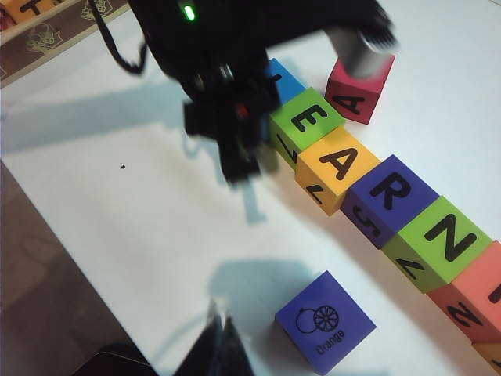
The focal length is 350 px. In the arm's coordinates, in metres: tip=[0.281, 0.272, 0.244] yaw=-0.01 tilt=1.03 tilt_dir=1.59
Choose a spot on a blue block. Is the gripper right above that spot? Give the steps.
Blue block: at (290, 86)
Going straight down, the gripper lands at: (256, 356)
Offset right in the picture ≈ 0.029 m
Offset up in the picture ≈ 0.229 m
Picture right, in the arm's axes = (cos(yaw), sin(yaw)) = (cos(-0.01), sin(-0.01)) = (1.000, -0.010)
Picture up, in the arm's axes = (-sin(yaw), cos(yaw)) = (0.010, 1.000)
Move = offset right * picture right + offset up * picture up = 0.029 * (1.000, -0.010) + 0.229 * (0.010, 1.000) = (0.031, 0.229) m
New position = tip + move = (0.281, 0.272) + (0.031, 0.229) = (0.312, 0.501) m
Distance to move = sqrt(0.031^2 + 0.229^2) = 0.231 m
Lined up (within 0.02 m)? 0.231 >= 0.02, so no
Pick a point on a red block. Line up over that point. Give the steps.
Red block: at (354, 97)
Going straight down, the gripper lands at: (256, 356)
Offset right in the picture ≈ 0.092 m
Offset up in the picture ≈ 0.228 m
Picture right, in the arm's axes = (cos(yaw), sin(yaw)) = (cos(-0.01), sin(-0.01)) = (1.000, -0.010)
Picture up, in the arm's axes = (-sin(yaw), cos(yaw)) = (0.010, 1.000)
Move = offset right * picture right + offset up * picture up = 0.092 * (1.000, -0.010) + 0.228 * (0.010, 1.000) = (0.094, 0.227) m
New position = tip + move = (0.281, 0.272) + (0.094, 0.227) = (0.375, 0.499) m
Distance to move = sqrt(0.094^2 + 0.227^2) = 0.246 m
Lined up already (within 0.02 m)? 0.246 >= 0.02, so no
